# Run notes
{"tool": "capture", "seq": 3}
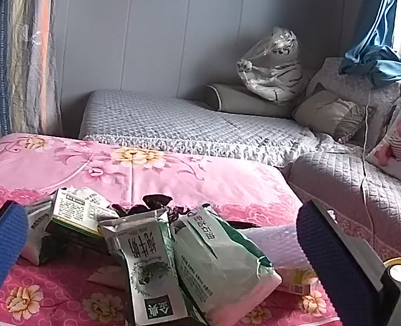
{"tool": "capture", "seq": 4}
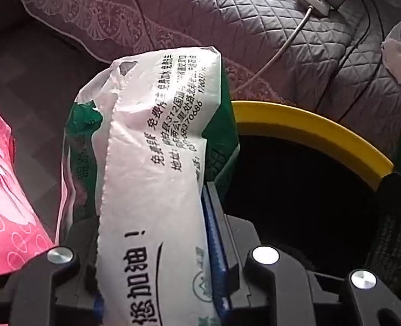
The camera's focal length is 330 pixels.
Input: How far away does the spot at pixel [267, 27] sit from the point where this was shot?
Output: ~0.5 metres.
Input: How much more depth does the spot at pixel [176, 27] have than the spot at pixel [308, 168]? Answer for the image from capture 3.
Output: ~0.7 metres.
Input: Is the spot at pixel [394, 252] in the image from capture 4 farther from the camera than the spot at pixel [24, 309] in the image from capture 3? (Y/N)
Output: N.
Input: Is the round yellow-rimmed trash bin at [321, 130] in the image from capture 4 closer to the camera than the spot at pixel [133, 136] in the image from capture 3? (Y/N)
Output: Y.
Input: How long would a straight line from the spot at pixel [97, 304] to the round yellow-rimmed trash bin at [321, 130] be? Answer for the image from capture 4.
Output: ~0.2 metres.
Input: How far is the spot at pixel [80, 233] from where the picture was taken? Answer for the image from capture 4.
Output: ~0.1 metres.
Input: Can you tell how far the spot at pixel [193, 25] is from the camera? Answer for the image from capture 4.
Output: ~0.6 metres.
